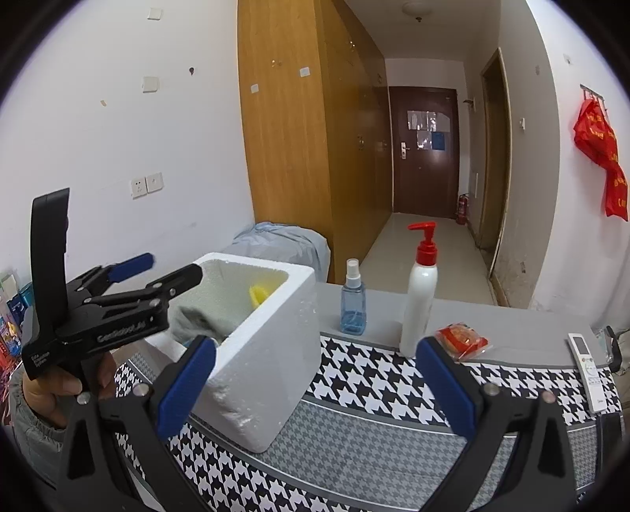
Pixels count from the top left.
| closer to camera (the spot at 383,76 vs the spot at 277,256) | the spot at 277,256 |
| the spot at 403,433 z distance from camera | 0.2 metres |
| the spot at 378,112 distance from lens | 2.3 metres |
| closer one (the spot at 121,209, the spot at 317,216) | the spot at 121,209 |
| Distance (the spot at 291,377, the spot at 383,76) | 3.7 metres |
